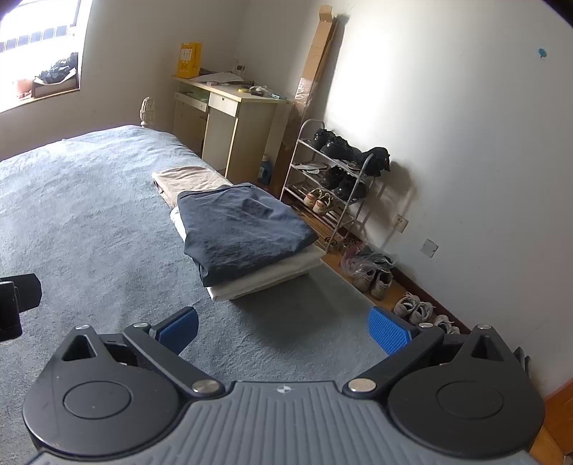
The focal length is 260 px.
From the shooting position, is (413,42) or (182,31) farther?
(182,31)

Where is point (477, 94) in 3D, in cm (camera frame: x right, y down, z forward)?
(89.0, -71.1, 84.4)

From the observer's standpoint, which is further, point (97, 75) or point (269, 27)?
point (269, 27)

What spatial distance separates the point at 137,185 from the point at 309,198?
959 mm

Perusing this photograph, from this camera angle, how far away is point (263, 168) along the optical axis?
5.538 feet

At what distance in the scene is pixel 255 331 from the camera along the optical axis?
0.466 m

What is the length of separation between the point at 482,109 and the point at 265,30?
1.434 m

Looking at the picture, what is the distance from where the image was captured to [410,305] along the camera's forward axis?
1.259 metres

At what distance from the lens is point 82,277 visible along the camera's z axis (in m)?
0.421

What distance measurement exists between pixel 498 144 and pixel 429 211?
522 mm

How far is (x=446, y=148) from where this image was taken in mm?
1062

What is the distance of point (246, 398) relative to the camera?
0.180 ft

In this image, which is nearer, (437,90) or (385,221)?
(437,90)

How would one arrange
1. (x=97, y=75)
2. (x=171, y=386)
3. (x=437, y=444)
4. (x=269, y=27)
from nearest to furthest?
(x=437, y=444), (x=171, y=386), (x=97, y=75), (x=269, y=27)

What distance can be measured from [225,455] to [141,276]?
0.512 metres

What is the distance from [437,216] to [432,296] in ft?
1.554

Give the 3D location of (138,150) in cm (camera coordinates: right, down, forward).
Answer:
(-54.5, -36.4, 84.8)

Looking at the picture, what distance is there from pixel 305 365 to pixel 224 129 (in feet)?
4.555

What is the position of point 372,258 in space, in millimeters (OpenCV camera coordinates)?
(461, 50, 1370)

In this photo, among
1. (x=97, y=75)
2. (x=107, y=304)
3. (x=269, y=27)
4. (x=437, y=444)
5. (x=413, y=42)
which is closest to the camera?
(x=437, y=444)

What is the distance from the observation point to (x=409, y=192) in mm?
1274

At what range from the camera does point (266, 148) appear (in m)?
1.639

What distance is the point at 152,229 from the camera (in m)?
0.570
